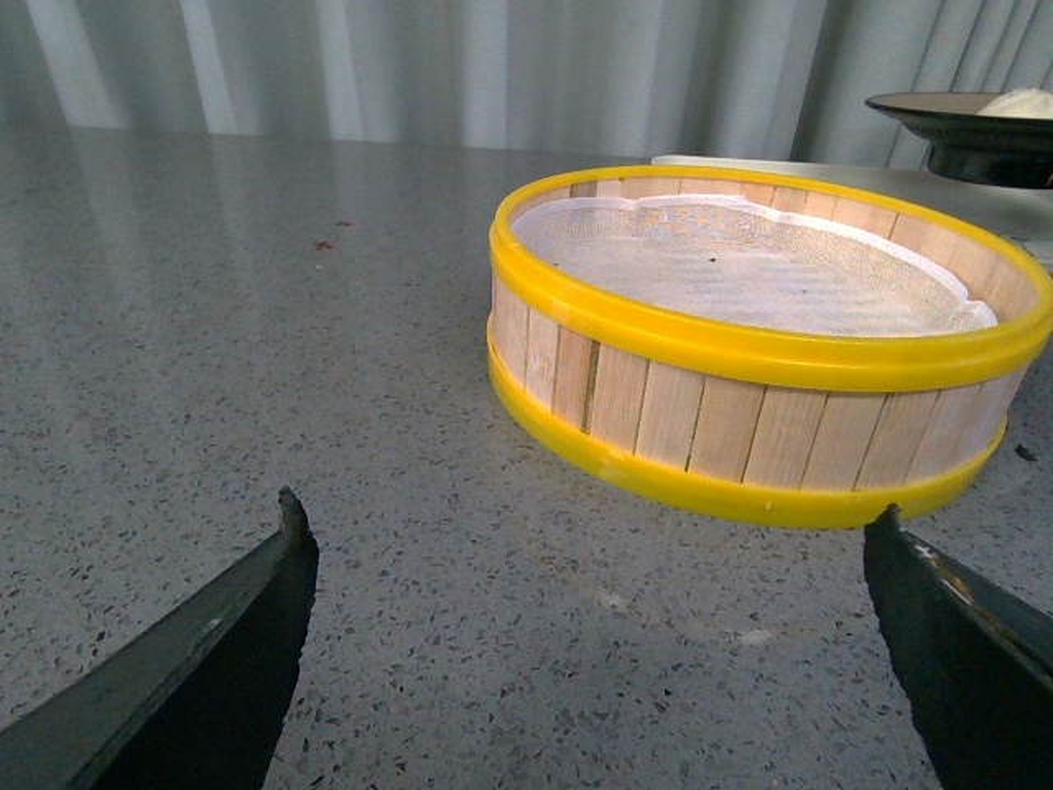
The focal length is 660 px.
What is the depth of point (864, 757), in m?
0.15
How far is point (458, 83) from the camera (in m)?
0.71
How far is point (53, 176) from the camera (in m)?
0.56
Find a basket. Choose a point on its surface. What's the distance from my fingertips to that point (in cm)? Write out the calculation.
Where the fingertips would meet: at (583, 543), depth: about 10.2 cm
Basket: at (718, 418), depth: about 20.1 cm
Forward = object depth - fingertip depth = 20.1 - 10.2 = 9.9 cm
Right of the fingertips: about 5.0 cm
Down from the fingertips: about -1.7 cm
Total distance = sqrt(forward^2 + right^2 + down^2) = sqrt(9.9^2 + 5.0^2 + (-1.7)^2) = 11.2 cm
